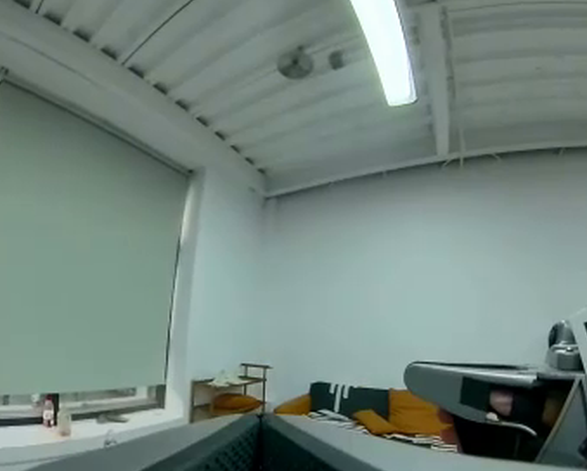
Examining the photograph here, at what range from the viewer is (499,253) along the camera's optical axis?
2.18 m

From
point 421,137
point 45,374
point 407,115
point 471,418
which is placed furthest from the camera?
point 421,137

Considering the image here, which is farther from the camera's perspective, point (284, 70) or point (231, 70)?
point (231, 70)

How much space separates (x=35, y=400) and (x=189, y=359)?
1240 mm

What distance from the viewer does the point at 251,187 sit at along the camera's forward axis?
3.17 m

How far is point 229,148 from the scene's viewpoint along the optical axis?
2.79 metres

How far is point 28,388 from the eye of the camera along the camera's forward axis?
947 mm

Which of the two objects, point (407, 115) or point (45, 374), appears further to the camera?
point (407, 115)

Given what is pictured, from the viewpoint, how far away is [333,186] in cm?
320.3

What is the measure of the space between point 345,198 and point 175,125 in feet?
6.37

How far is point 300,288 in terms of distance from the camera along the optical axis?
9.579ft

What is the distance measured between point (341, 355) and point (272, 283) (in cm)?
116.5

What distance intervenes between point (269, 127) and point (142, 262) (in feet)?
5.75

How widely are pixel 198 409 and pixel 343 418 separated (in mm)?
1345

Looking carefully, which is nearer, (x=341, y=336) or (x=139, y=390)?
(x=139, y=390)

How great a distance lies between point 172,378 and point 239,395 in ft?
2.14

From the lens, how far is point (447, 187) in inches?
102.43

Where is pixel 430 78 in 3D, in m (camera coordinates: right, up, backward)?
(0.994, 1.151, -1.743)

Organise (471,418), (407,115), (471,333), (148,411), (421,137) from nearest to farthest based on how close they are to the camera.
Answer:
(471,418), (148,411), (471,333), (407,115), (421,137)

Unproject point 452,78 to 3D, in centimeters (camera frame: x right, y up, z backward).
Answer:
(130.1, 130.4, -191.7)

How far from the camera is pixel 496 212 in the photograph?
2.31 m

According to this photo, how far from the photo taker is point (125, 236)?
186.1 cm

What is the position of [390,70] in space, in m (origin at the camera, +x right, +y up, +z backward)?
(0.600, 1.017, -1.501)
